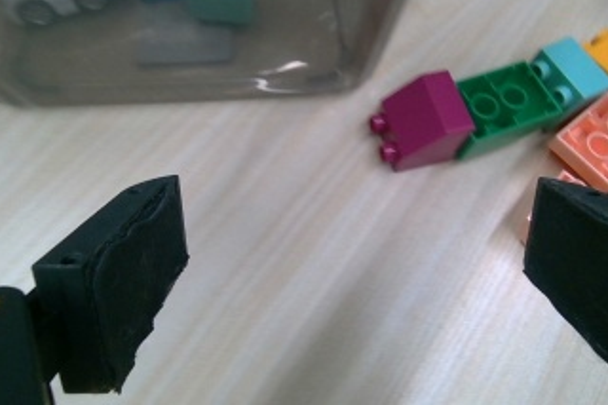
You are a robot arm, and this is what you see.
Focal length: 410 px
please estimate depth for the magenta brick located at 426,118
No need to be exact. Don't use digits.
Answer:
Eighteen centimetres
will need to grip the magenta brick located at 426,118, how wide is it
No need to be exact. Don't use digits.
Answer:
Four centimetres
